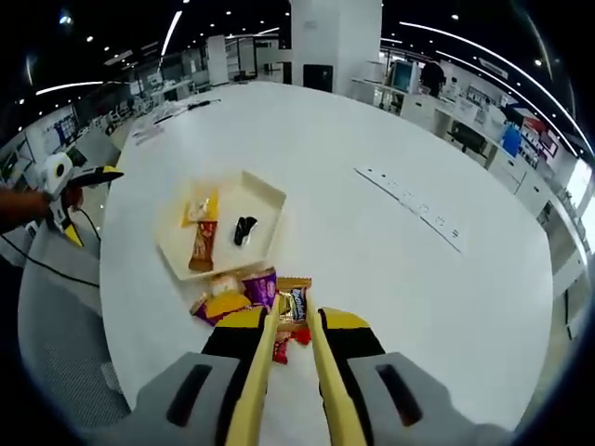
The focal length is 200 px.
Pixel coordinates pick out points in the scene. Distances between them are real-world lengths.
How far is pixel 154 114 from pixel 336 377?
140.0 centimetres

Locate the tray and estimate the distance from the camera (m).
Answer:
(265, 200), 0.327 m

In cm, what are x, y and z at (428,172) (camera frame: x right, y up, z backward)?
(35.7, 13.9, -42.7)

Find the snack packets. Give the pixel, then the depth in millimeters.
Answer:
[265, 293], 198 millimeters

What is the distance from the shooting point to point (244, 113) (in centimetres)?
70.2

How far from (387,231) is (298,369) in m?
0.242

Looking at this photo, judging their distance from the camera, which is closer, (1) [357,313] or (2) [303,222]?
(1) [357,313]

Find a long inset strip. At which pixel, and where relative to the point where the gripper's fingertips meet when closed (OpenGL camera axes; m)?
(409,209), offset (0.209, 0.083, -0.204)

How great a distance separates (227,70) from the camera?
442.5 cm

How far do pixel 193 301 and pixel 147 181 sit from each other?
38.4 cm

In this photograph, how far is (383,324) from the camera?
0.657 feet

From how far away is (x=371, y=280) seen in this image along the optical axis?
24.3 centimetres

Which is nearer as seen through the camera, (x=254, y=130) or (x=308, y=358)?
(x=308, y=358)

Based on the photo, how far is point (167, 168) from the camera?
0.438 metres

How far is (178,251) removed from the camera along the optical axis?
26.3 cm

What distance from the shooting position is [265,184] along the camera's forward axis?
32.2 cm

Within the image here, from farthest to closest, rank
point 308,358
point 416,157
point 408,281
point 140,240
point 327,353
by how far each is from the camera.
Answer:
point 416,157
point 140,240
point 408,281
point 308,358
point 327,353

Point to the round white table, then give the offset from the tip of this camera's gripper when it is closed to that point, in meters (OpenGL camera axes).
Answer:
(390, 260), offset (0.129, 0.002, -0.133)

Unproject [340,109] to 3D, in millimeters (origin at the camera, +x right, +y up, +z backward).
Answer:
(203, 511, -750)

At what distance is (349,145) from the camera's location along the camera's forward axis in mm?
495

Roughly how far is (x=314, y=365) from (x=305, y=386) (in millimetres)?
28
